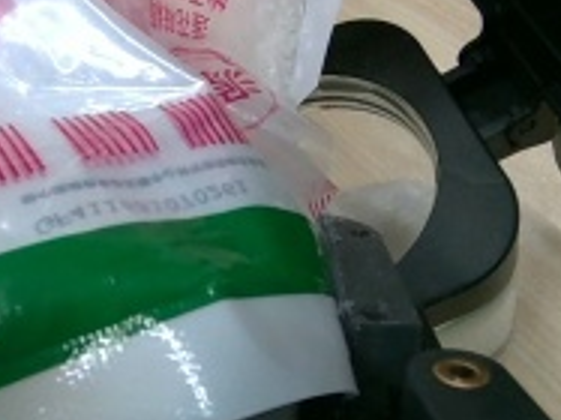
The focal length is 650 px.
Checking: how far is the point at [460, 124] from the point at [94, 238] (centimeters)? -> Roughly 8.8cm in a straight line.
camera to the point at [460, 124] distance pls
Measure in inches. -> Its depth is about 5.3in.
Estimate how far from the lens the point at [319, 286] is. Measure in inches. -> It's about 3.2in away.
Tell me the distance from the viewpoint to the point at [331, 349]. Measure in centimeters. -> Roughly 7.7cm from the viewpoint.
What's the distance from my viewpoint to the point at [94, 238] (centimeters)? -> Estimated at 7.3cm.
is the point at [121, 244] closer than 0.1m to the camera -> yes
